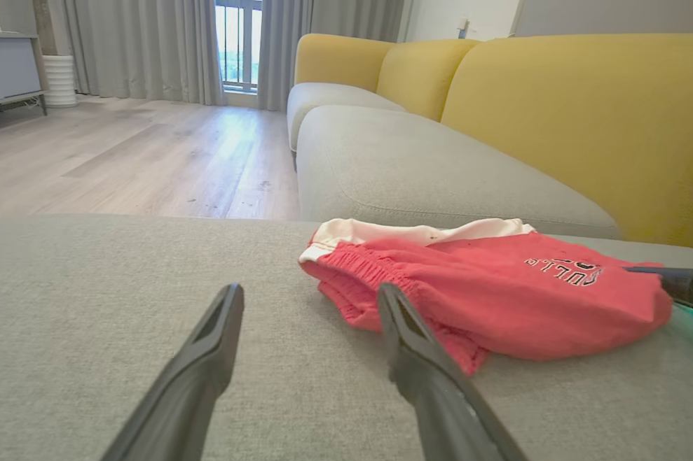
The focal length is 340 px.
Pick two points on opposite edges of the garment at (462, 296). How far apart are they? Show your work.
Real span ≈ 23.2 cm
Opposite edges: (326, 296), (668, 296)
Span in pixels = 668 - 326 = 342 px
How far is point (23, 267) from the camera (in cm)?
26.1
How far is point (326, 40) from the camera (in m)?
2.404
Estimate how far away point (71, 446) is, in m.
0.146
